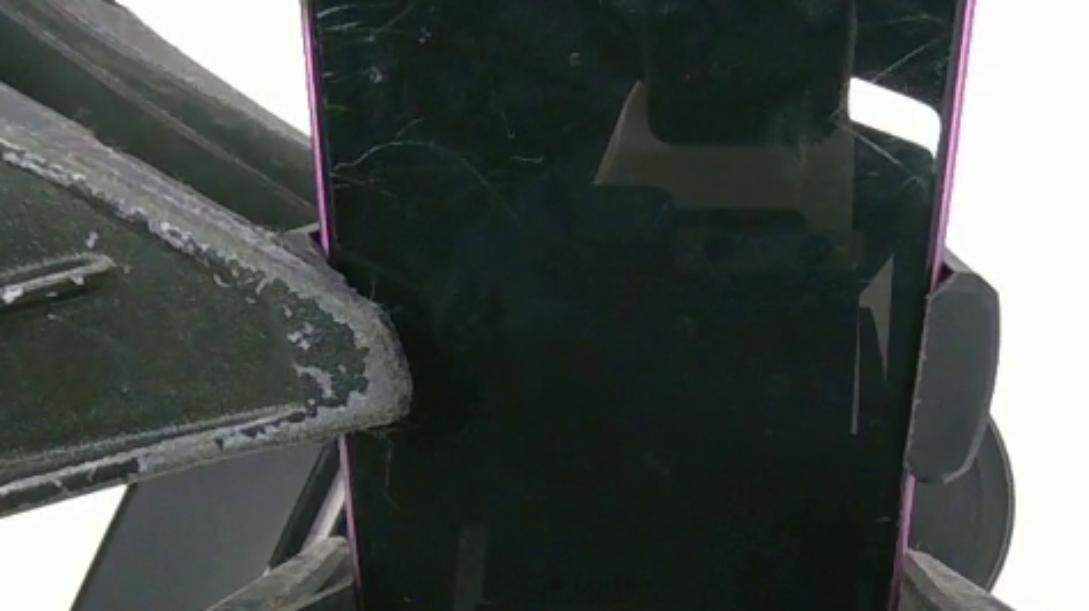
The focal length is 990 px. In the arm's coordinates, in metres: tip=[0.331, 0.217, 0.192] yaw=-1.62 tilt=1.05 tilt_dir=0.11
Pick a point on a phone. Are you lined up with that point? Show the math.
Phone: pixel (635, 219)
Spot straight below the gripper: (628, 567)
Gap right in the picture: about 0.013 m
Gap up in the picture: about 0.036 m
Picture right, in the arm's axes = (cos(yaw), sin(yaw)) = (cos(-1.62), sin(-1.62)) = (-0.049, -0.999)
Picture up, in the arm's axes = (-sin(yaw), cos(yaw)) = (0.999, -0.049)
Move = gap right * picture right + gap up * picture up = 0.013 * (-0.049, -0.999) + 0.036 * (0.999, -0.049) = (0.035, -0.015) m
Goal = tip + move = (0.331, 0.217) + (0.035, -0.015) = (0.366, 0.202) m
Length of the move = sqrt(0.035^2 + (-0.015)^2) = 0.038 m
Lined up (within 0.02 m)? 0.038 >= 0.02, so no
